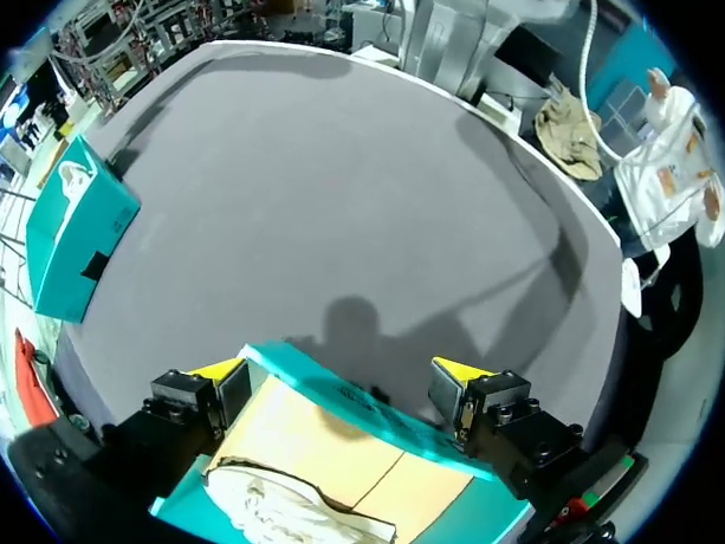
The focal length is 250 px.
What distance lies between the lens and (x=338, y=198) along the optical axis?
36.7 centimetres

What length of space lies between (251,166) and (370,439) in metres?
0.459

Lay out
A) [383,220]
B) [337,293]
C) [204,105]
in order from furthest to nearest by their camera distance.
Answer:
[204,105]
[383,220]
[337,293]

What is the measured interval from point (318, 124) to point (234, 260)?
0.954 ft

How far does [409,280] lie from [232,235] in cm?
26.8

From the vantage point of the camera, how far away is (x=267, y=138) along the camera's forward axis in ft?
1.278

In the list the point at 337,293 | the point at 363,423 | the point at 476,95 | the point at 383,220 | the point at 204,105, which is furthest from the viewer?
the point at 476,95

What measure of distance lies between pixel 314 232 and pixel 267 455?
326 mm

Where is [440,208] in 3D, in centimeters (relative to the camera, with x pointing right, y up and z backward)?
(12.5, 10.1, -37.9)

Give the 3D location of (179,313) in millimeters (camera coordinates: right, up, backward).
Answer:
(-274, -63, -299)

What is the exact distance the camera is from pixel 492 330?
335mm

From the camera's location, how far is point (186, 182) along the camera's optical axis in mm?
355

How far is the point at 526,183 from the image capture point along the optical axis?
42.2 cm

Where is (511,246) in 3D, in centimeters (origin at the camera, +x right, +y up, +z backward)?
(25.7, 4.4, -37.5)

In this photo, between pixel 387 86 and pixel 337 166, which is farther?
pixel 387 86

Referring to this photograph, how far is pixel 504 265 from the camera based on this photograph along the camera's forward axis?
364mm

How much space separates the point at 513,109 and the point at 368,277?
114.9cm

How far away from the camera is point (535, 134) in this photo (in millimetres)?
1095

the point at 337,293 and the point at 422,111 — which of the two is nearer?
the point at 337,293

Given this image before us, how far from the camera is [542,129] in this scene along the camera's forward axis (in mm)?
1060

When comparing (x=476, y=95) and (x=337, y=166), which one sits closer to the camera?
(x=337, y=166)

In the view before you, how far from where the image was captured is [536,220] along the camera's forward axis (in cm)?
39.9

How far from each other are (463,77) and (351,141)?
2.094 feet
